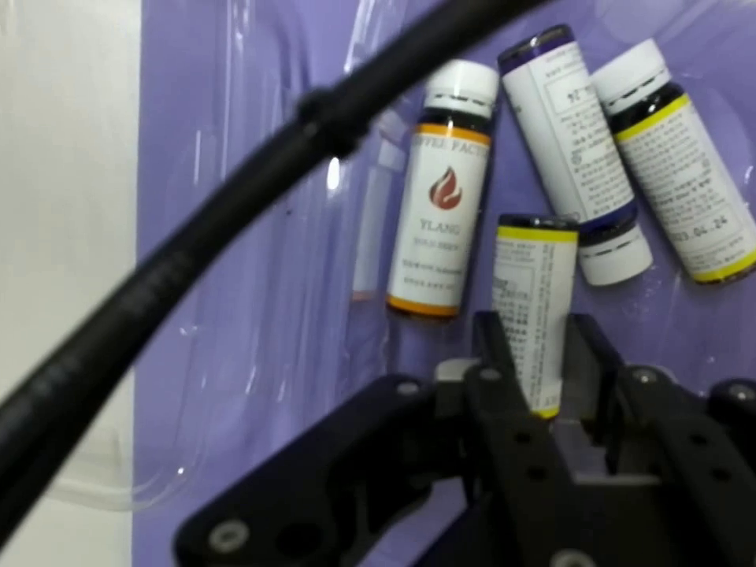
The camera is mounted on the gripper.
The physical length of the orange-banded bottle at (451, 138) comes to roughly 3.0 inches.
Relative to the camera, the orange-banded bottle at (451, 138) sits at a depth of 6.6 inches.
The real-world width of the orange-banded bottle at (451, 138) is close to 0.9 inches.
